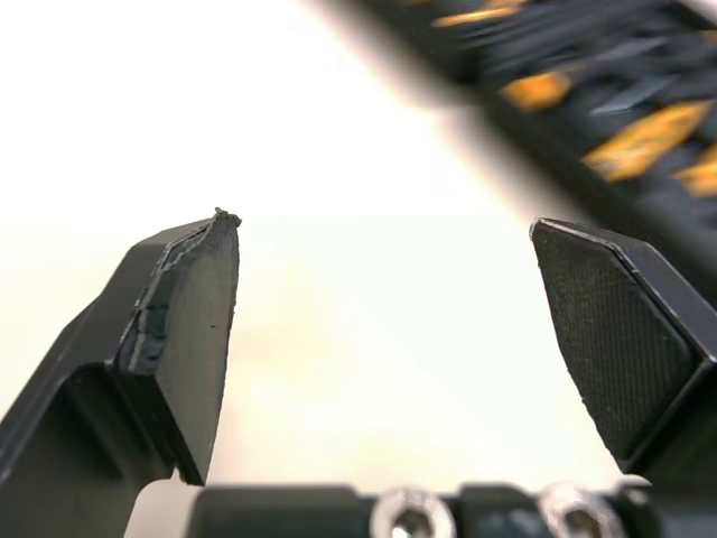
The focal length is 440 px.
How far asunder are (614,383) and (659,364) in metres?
0.011

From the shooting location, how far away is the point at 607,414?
7.2 centimetres

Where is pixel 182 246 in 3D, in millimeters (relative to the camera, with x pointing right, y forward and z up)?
(-29, 72, 3)

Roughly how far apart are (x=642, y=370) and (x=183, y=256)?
2.82 inches

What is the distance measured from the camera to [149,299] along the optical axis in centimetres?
6.1

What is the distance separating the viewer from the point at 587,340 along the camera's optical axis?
7.8 cm

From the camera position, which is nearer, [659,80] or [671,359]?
[671,359]

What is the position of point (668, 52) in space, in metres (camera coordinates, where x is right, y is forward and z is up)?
(0.175, 0.246, 0.122)

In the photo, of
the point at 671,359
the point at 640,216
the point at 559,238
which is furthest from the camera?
the point at 640,216

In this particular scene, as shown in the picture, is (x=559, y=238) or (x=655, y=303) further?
(x=559, y=238)

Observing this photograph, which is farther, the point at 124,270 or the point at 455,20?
the point at 455,20

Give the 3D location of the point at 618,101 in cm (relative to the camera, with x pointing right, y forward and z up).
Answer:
(12.8, 21.5, 8.2)

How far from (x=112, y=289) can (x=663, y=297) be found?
0.258 feet

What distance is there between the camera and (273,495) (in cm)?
5.0

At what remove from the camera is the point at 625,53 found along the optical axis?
0.235 m

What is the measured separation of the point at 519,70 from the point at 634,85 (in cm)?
6.5

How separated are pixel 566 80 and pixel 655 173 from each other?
0.062 metres

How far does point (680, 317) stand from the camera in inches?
2.31

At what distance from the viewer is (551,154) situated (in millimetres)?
197

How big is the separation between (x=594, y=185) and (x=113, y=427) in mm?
194

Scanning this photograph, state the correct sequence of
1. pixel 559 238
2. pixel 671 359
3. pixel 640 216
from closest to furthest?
1. pixel 671 359
2. pixel 559 238
3. pixel 640 216

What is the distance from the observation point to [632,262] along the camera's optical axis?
67 mm

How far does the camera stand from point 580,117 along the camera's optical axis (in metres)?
0.205
